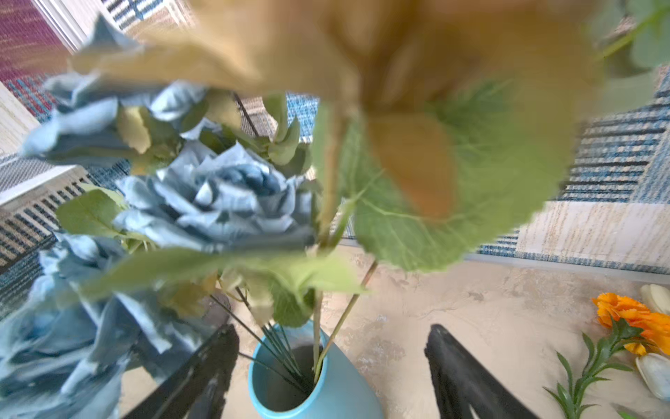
Q: Do the gripper's fingertips sit more than 80 cm away from the orange marigold near (610, 303), measured in a straight line?
A: No.
Q: In the photo, which way is toward the thin stem near (324, 351) for the gripper, vertically speaking?
A: down
Q: Look at the thin stem near (324, 351): is the orange marigold near (610, 303) to its left or its right in the photo?
A: right
Q: When the orange marigold near (610, 303) is the comparison point, does the thin stem near (324, 351) sit farther from the camera or closer to it?
A: closer
